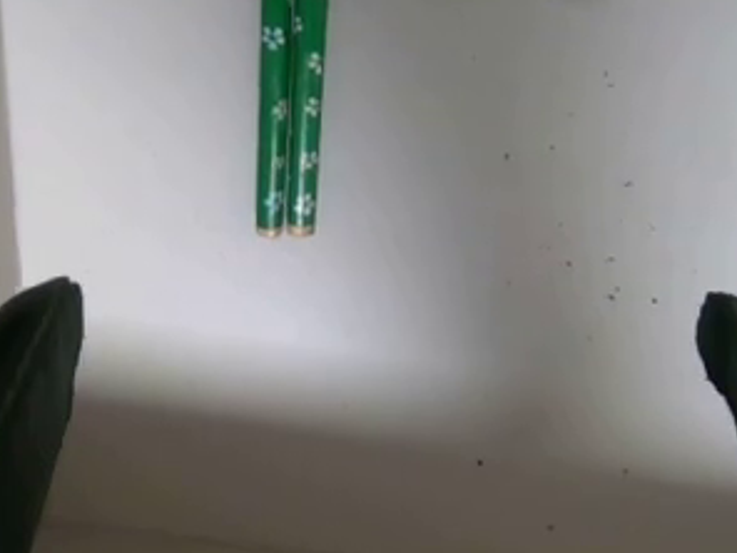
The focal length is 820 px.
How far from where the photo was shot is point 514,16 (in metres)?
0.182

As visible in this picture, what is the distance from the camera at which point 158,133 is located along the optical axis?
199 mm

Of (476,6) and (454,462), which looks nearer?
(476,6)

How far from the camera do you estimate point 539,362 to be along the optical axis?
23.0 centimetres

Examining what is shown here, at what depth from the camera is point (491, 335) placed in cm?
22.6

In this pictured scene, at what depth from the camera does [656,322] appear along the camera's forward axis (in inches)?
8.66

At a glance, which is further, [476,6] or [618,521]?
[618,521]

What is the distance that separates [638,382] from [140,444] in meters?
0.151

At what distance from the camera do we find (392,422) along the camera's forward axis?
0.244 metres

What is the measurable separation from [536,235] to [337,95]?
0.061 m

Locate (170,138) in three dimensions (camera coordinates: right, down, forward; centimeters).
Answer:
(-4.9, -3.3, 20.0)

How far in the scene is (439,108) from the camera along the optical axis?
193mm

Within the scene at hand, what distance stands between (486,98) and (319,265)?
2.38 inches

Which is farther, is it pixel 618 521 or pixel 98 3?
pixel 618 521

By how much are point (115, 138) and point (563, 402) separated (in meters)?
0.143

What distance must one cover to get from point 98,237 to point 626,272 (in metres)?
0.139

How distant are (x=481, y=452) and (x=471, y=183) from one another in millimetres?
90

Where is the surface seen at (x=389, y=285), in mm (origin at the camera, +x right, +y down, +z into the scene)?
(5, 3, 219)

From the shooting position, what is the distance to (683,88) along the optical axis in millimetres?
188

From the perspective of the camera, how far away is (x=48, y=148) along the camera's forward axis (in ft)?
0.664

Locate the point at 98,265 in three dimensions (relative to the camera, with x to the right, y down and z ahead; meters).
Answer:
(-0.073, -0.003, 0.219)
